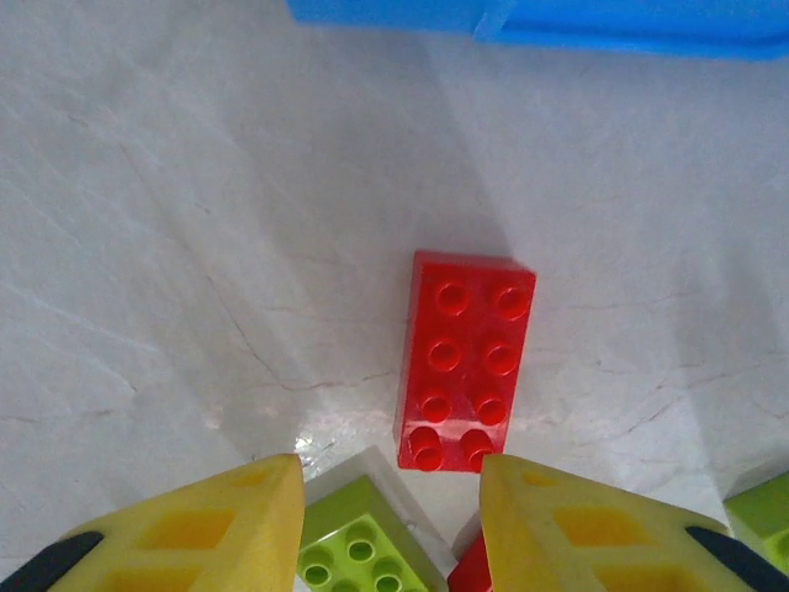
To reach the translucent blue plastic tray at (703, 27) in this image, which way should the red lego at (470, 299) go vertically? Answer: Up.
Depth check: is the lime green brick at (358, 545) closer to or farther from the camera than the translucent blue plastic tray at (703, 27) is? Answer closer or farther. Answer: Farther.
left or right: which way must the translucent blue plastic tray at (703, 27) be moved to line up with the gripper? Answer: Left.
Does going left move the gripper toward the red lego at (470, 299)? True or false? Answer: False.
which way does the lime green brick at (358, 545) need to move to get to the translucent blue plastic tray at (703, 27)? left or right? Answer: Right.
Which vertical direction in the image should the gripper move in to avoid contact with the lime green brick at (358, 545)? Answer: Up.
